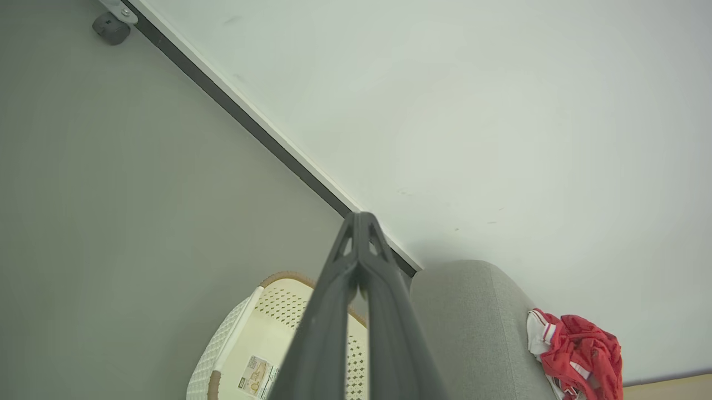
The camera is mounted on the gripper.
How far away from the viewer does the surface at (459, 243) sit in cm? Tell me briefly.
The depth of the surface at (459, 243) is 82.1 cm.
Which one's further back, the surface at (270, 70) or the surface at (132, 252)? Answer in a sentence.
Between the surface at (270, 70) and the surface at (132, 252), the object deeper in the scene is the surface at (270, 70).
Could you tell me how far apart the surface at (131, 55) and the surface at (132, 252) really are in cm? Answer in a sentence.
The distance from the surface at (131, 55) to the surface at (132, 252) is 42.9 cm.
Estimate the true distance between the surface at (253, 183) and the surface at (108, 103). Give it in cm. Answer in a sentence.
The actual distance between the surface at (253, 183) and the surface at (108, 103) is close to 30.3 cm.
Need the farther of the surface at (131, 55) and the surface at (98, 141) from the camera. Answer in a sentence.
Comparing the surface at (131, 55) with the surface at (98, 141), the object at greater depth is the surface at (131, 55).
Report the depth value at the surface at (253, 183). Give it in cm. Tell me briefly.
The scene depth at the surface at (253, 183) is 64.9 cm.
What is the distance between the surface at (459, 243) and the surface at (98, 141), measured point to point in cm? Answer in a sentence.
The Euclidean distance from the surface at (459, 243) to the surface at (98, 141) measures 87.4 cm.
